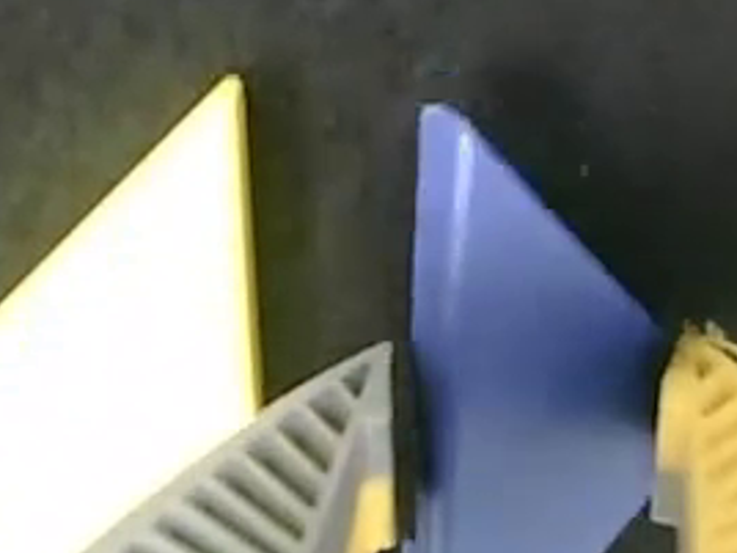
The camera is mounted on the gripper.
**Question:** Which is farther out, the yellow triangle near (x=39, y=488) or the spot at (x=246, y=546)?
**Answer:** The yellow triangle near (x=39, y=488).

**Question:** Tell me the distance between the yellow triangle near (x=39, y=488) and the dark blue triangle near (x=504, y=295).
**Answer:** 51 millimeters.

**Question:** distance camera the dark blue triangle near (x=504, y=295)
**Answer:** 112 millimeters.

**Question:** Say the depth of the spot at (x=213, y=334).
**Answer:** 121 millimeters.

